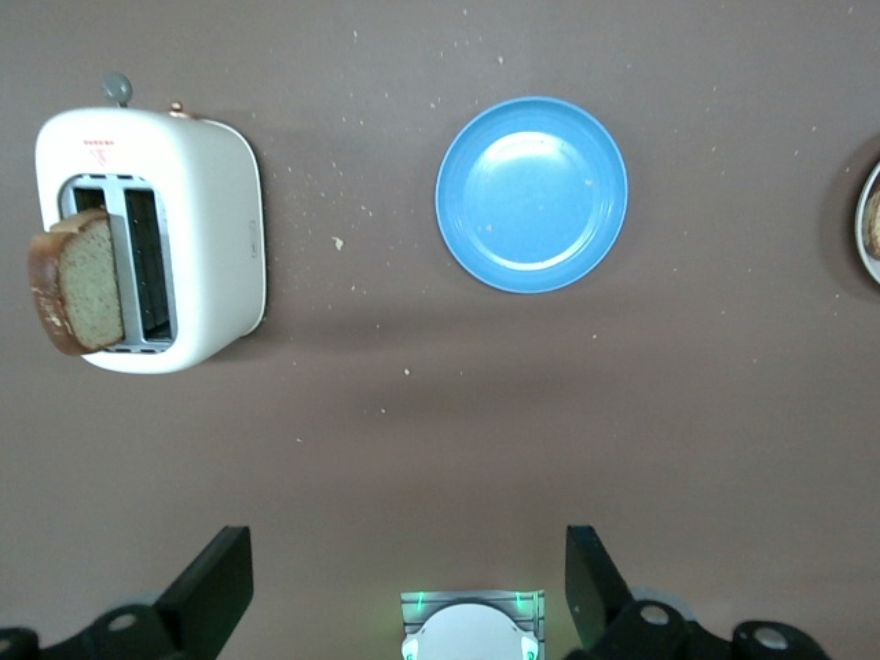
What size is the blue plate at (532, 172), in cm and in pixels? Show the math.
Real span ≈ 19.7 cm
Edges: (532, 98), (532, 292)
Span in the image = 292 - 98 = 194 px
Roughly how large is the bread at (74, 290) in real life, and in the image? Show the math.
Real span ≈ 10.2 cm
Edges: (66, 221), (83, 354)
Span in the image = √((83 - 66)² + (354 - 221)²) = 134 px
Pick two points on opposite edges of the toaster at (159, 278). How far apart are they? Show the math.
Real span ≈ 21.3 cm
Edges: (139, 111), (171, 370)
Span in the image = √((171 - 139)² + (370 - 111)²) = 261 px
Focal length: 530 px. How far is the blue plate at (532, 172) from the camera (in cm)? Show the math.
Depth = focal length · real span / span in the image = 530 · 19.7 / 194 = 53.8 cm
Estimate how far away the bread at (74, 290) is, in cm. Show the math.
Depth = focal length · real span / span in the image = 530 · 10.2 / 134 = 40.3 cm
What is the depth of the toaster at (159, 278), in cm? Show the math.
Depth = focal length · real span / span in the image = 530 · 21.3 / 261 = 43.3 cm
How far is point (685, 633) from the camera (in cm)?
9.9
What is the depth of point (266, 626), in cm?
74.5
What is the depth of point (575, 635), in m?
0.736
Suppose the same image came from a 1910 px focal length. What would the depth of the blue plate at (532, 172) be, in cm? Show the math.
Depth = focal length · real span / span in the image = 1910 · 19.7 / 194 = 194.0 cm
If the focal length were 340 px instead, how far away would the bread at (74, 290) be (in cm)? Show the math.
Depth = focal length · real span / span in the image = 340 · 10.2 / 134 = 25.9 cm
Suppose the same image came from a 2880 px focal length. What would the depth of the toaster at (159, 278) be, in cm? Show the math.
Depth = focal length · real span / span in the image = 2880 · 21.3 / 261 = 235.0 cm
